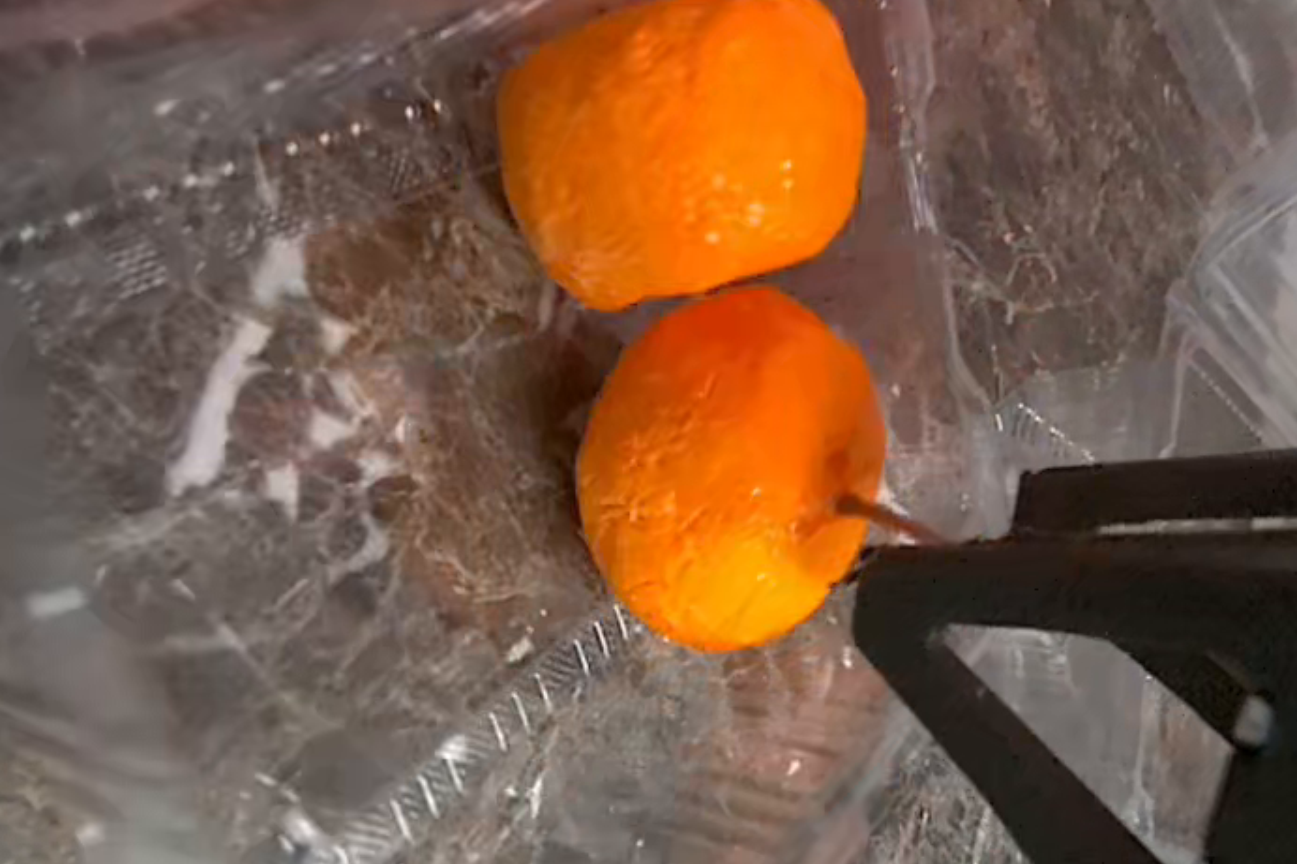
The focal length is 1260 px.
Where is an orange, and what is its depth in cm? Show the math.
Location: (683, 122)
Edges: (509, 202), (861, 85)
Span in pixels = sqrt((861 - 509)^2 + (202 - 85)^2) = 371 px
Physical span ≈ 5.8 cm
Depth = focal length * physical span / span in pixels = 1260 * 5.8 / 371 = 19.7 cm
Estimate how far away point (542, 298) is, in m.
0.222
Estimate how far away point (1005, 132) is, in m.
0.350
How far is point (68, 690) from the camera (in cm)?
16.3
